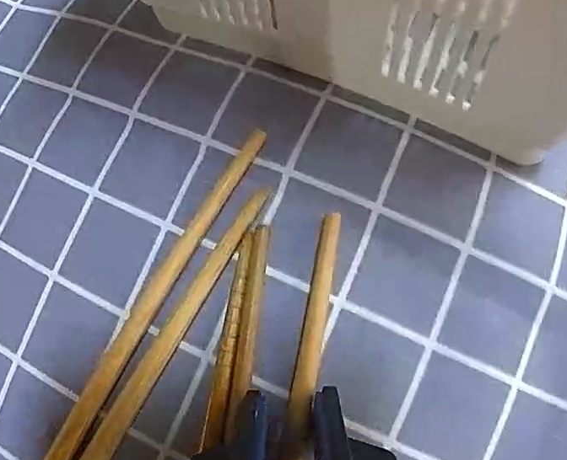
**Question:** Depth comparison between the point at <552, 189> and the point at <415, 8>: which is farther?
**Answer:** the point at <552, 189>

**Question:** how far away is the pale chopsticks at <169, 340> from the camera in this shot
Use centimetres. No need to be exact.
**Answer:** 13 centimeters

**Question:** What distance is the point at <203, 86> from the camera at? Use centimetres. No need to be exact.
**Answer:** 15 centimeters

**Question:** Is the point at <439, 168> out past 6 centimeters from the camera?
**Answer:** yes

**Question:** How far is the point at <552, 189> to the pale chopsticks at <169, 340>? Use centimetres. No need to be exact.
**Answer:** 12 centimeters

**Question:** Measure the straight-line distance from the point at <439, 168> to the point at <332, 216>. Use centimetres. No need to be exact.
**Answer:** 3 centimeters

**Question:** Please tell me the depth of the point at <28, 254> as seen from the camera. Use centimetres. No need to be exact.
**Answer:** 14 centimeters

